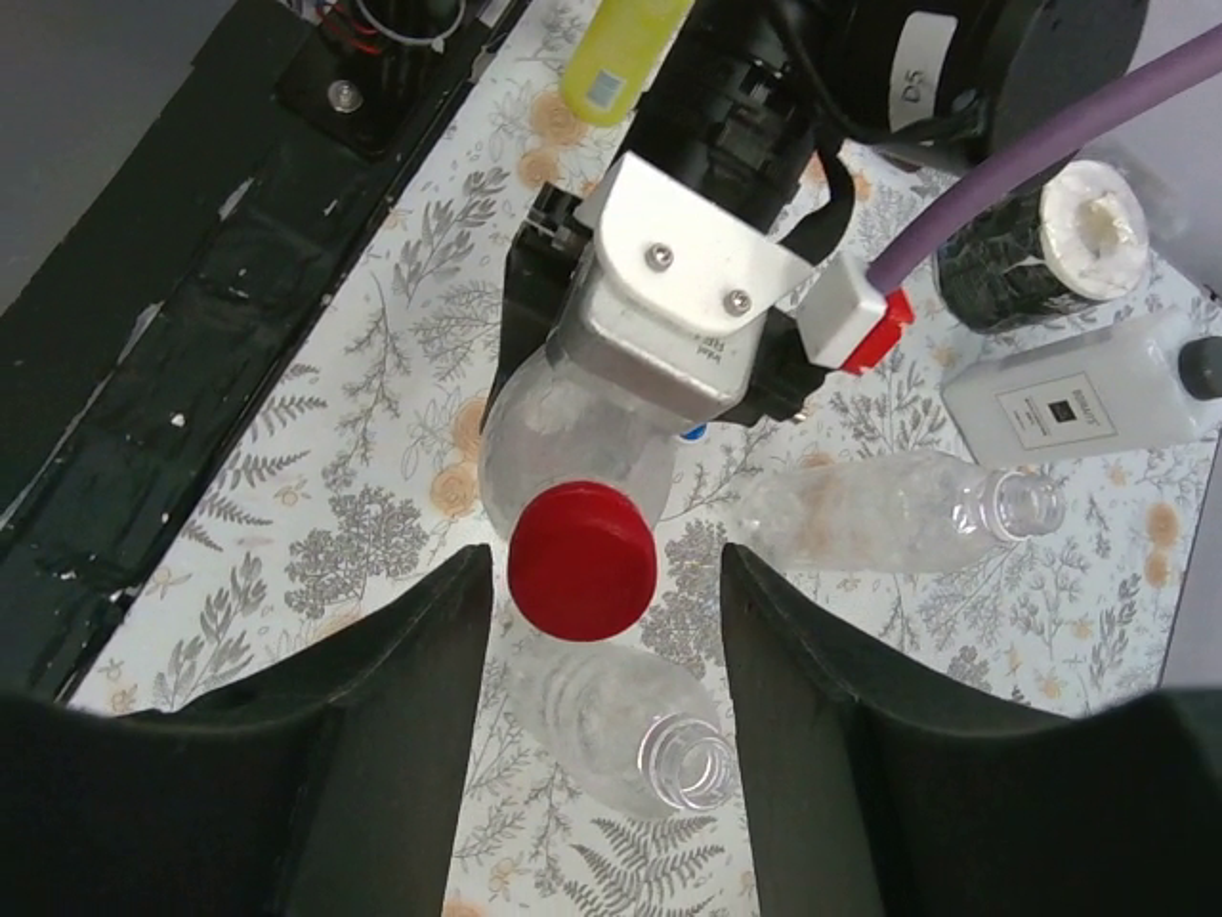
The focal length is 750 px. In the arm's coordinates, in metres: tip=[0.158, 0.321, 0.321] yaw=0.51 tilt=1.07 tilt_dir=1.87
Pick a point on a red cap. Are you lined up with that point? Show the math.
Red cap: at (583, 560)
Going straight down, the gripper lands at: (600, 563)
Gap right in the image ≈ -0.003 m
Gap up in the image ≈ 0.001 m
Image right, in the arm's axes = (cos(yaw), sin(yaw)) = (cos(0.51), sin(0.51)) = (0.873, 0.488)
Image up, in the arm's axes = (-sin(yaw), cos(yaw)) = (-0.488, 0.873)
Move = gap right · image right + gap up · image up = -0.003 · (0.873, 0.488) + 0.001 · (-0.488, 0.873) = (-0.003, -0.001) m
Target = tip + move = (0.158, 0.321) + (-0.003, -0.001) = (0.155, 0.320) m
Length of the move = √((-0.003)² + (-0.001)²) = 0.003 m
Lined up (within 0.02 m)? 0.003 < 0.02, so yes
